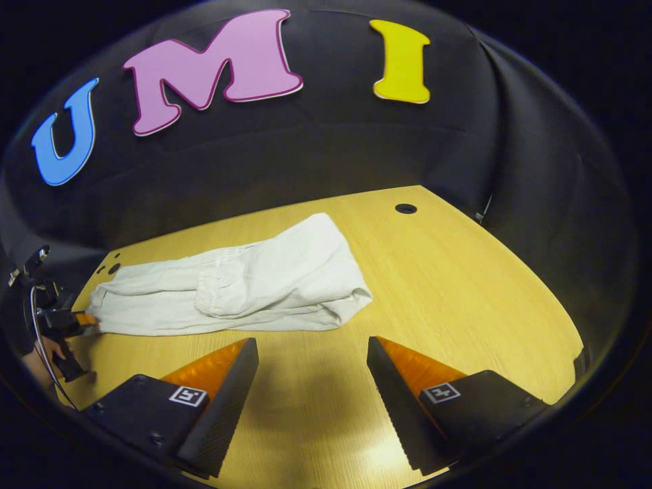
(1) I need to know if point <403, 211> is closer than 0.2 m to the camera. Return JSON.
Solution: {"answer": false}
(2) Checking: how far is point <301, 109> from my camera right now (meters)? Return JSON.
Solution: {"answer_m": 0.374}
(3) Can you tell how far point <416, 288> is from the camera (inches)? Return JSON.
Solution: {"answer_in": 12.4}
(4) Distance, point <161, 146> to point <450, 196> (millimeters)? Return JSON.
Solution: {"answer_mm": 835}
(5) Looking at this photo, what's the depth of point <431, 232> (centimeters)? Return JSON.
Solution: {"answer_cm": 43.4}
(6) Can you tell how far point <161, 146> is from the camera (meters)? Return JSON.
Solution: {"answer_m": 0.334}
